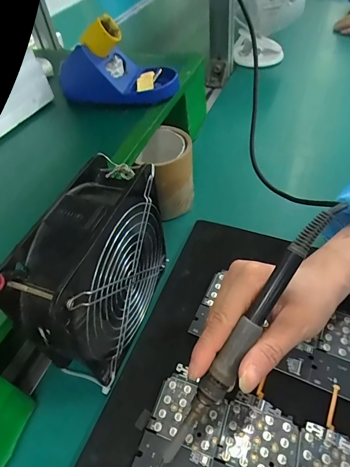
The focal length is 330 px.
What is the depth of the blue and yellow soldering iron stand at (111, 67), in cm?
42.6
